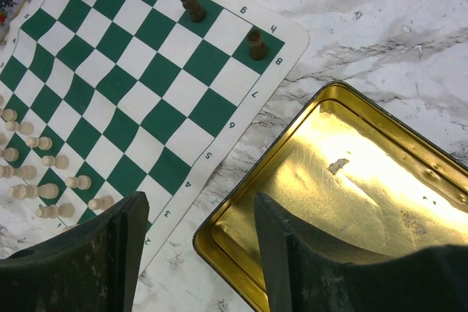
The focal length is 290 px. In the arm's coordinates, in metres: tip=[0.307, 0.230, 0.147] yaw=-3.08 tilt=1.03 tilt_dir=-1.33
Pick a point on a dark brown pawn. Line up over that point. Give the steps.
Dark brown pawn: at (258, 46)
Going straight down, the gripper lands at: (234, 198)
Error right in the image ≈ 0.020 m
Error up in the image ≈ 0.133 m
Image right, in the arm's axes = (cos(yaw), sin(yaw)) = (cos(-3.08), sin(-3.08)) = (-0.998, -0.062)
Image up, in the arm's axes = (-sin(yaw), cos(yaw)) = (0.062, -0.998)
Move = error right · image right + error up · image up = 0.020 · (-0.998, -0.062) + 0.133 · (0.062, -0.998) = (-0.012, -0.134) m
Goal = tip + move = (0.307, 0.230) + (-0.012, -0.134) = (0.295, 0.096) m
Distance to move = √((-0.012)² + (-0.134)²) = 0.135 m
Lined up already (within 0.02 m)? 0.135 ≥ 0.02, so no
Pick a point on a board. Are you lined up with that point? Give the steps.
Board: at (134, 82)
Going straight down, the gripper lands at: (234, 198)
Error right in the image ≈ -0.117 m
Error up in the image ≈ 0.127 m
Image right, in the arm's axes = (cos(yaw), sin(yaw)) = (cos(-3.08), sin(-3.08)) = (-0.998, -0.062)
Image up, in the arm's axes = (-sin(yaw), cos(yaw)) = (0.062, -0.998)
Move = error right · image right + error up · image up = -0.117 · (-0.998, -0.062) + 0.127 · (0.062, -0.998) = (0.125, -0.119) m
Goal = tip + move = (0.307, 0.230) + (0.125, -0.119) = (0.432, 0.111) m
Distance to move = √(0.125² + (-0.119)²) = 0.173 m
Lined up (within 0.02 m)? 0.173 ≥ 0.02, so no
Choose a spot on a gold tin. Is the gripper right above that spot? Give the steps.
Gold tin: at (353, 172)
Going straight down, the gripper lands at: (234, 198)
Error right in the image ≈ 0.094 m
Error up in the image ≈ 0.021 m
Image right, in the arm's axes = (cos(yaw), sin(yaw)) = (cos(-3.08), sin(-3.08)) = (-0.998, -0.062)
Image up, in the arm's axes = (-sin(yaw), cos(yaw)) = (0.062, -0.998)
Move = error right · image right + error up · image up = 0.094 · (-0.998, -0.062) + 0.021 · (0.062, -0.998) = (-0.093, -0.027) m
Goal = tip + move = (0.307, 0.230) + (-0.093, -0.027) = (0.214, 0.203) m
Distance to move = √((-0.093)² + (-0.027)²) = 0.097 m
Lined up (within 0.02 m)? 0.097 ≥ 0.02, so no
